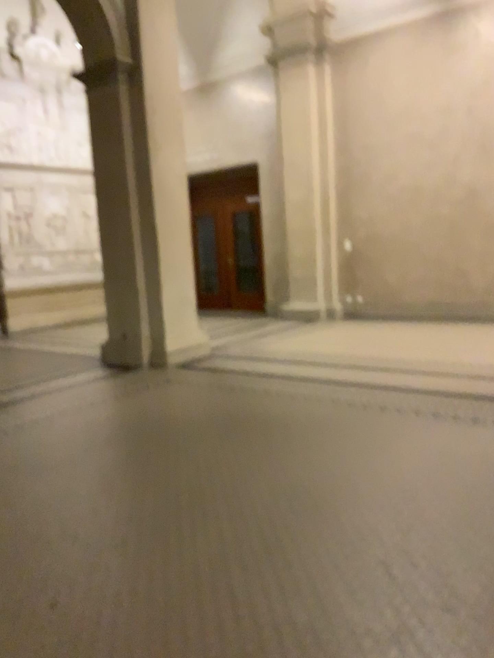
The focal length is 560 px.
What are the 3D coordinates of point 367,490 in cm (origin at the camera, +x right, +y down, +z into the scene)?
(57, 79, 261)

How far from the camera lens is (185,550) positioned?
218cm

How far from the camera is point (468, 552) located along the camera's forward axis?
207 centimetres

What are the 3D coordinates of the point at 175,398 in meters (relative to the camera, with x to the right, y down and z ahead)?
(-0.57, 0.61, 4.47)

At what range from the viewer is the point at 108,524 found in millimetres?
2439

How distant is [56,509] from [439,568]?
171 cm

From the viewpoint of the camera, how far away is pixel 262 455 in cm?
315

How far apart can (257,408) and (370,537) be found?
1914mm

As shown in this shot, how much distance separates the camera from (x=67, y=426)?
3.92m

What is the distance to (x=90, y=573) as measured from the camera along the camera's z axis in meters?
2.07

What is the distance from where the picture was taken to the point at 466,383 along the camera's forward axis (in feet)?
14.1

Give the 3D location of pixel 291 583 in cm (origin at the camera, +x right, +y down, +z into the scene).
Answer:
(15, 90, 192)

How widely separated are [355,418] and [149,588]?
2048mm

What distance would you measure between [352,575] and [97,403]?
9.76 feet

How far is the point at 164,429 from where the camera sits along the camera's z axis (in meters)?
3.71

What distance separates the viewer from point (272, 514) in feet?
8.00

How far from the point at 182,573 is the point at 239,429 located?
1.62 meters
